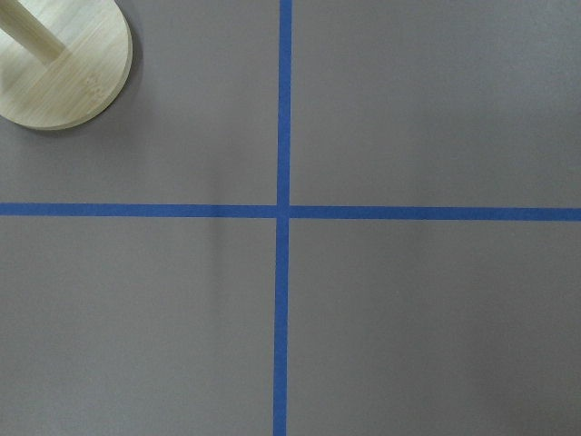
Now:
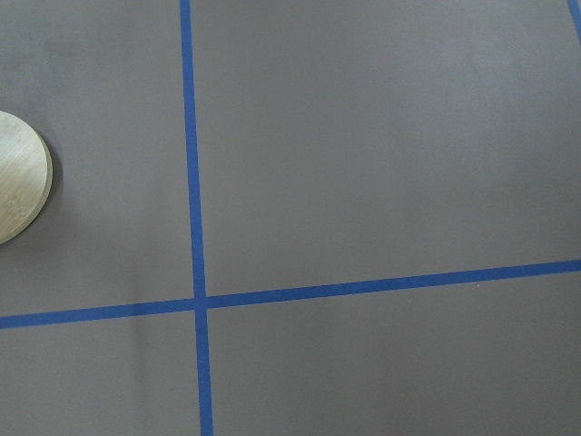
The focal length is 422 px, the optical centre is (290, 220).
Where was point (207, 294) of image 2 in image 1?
[291, 203]
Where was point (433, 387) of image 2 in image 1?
[525, 327]
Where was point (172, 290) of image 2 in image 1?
[253, 194]
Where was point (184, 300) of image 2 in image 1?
[266, 206]
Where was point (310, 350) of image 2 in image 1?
[397, 273]
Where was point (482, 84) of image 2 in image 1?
out of view
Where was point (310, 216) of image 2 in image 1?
[411, 130]
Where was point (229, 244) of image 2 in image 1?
[318, 152]
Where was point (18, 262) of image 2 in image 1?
[93, 148]
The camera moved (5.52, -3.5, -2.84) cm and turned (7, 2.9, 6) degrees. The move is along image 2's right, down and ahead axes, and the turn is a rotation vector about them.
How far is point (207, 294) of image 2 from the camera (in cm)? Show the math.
Same point in image 1: (291, 203)
Lens distortion: small
Without the rotation = (291, 203) rotated by (-7, -2.9, -6) degrees = (271, 256)
Shift in x = 271 − 207 = 64 px
Pixels from centre = 271 − 290 = -19 px
Depth = (focal length × move right − pixels from centre × move ahead) ÷ shift = (422 × 5.52 − (-19) × (-2.84)) ÷ 64 = (2329.44 − 53.96) ÷ 64 = 2275.48 ÷ 64 = 35.6 cm
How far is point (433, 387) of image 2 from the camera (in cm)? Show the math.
Same point in image 1: (525, 327)
Lens distortion: small
Without the rotation = (525, 327) rotated by (-7, -2.9, -6) degrees = (518, 355)
Shift in x = 518 − 433 = 85 px
Pixels from centre = 518 − 290 = 228 px
Depth = (focal length × move right − pixels from centre × move ahead) ÷ shift = (422 × 5.52 − 228 × (-2.84)) ÷ 85 = (2329.44 − (-647.52)) ÷ 85 = 2976.96 ÷ 85 = 35.0 cm
